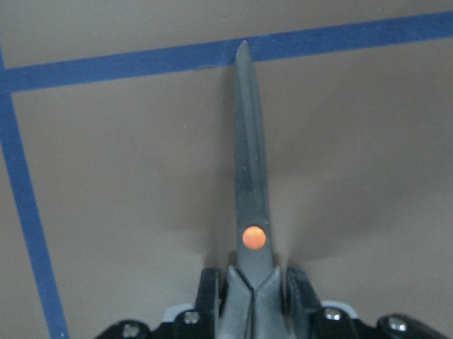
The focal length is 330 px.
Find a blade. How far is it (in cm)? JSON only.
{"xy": [255, 265], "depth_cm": 14.2}
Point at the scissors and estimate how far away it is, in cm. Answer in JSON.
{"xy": [252, 311], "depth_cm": 14.3}
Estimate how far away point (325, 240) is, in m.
0.148
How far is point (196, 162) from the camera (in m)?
0.144
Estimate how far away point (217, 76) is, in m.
0.137
